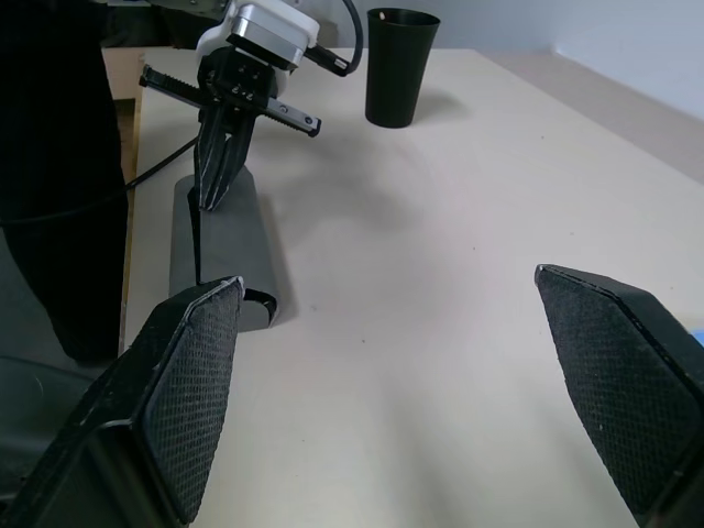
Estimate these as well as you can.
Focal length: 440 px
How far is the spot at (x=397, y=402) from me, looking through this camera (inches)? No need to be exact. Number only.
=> 10
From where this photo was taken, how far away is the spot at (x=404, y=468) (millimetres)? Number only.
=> 218
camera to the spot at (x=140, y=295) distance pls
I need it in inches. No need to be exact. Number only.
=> 11
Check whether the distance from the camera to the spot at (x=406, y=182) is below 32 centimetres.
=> nope
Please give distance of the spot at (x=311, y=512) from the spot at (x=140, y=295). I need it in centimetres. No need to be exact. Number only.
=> 18
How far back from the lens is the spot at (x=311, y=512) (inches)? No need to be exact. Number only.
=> 8
